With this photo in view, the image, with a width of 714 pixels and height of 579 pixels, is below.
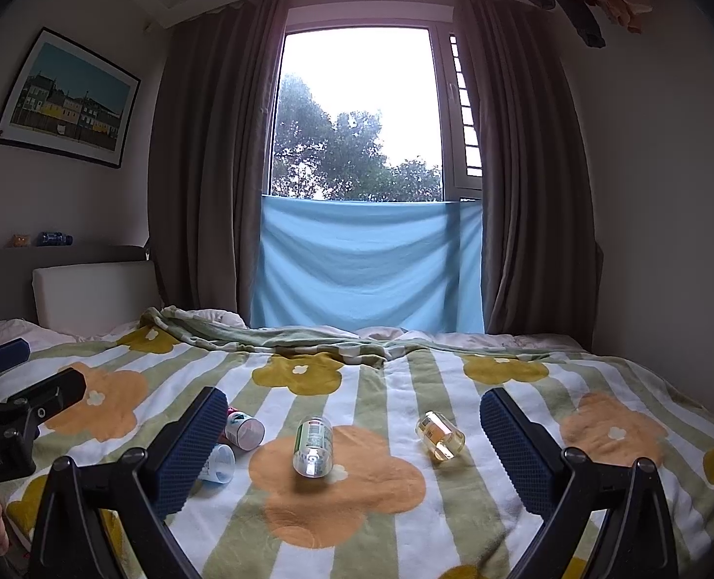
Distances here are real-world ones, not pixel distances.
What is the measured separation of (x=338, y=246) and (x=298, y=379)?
746mm

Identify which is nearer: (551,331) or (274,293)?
(551,331)

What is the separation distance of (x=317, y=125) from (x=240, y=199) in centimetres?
54.5

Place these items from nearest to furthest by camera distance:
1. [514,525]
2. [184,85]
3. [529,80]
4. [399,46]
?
[514,525]
[529,80]
[184,85]
[399,46]

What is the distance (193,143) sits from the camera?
1.14 meters

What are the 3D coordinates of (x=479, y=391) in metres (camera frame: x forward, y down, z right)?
(0.616, 0.227, 0.276)

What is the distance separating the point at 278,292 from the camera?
1394mm

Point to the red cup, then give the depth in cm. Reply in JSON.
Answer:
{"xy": [244, 428], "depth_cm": 43.9}

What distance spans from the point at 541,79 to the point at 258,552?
1890 millimetres

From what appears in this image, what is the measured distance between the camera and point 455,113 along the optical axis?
1.28 metres

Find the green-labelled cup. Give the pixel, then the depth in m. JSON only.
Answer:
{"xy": [313, 444], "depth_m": 0.398}

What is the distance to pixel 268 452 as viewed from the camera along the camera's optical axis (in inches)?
17.51

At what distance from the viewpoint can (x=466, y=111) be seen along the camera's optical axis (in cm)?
126.8

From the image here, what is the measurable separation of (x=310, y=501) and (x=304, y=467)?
5.9 cm

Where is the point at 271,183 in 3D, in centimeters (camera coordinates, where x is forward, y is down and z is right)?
(136.5, -51.5, -40.9)

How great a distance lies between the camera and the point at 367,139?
134.8 centimetres

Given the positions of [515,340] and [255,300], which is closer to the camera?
[515,340]

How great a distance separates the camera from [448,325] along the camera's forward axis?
4.488 feet

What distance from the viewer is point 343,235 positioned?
53.04 inches

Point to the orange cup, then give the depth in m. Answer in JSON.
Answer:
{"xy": [440, 436], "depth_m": 0.429}
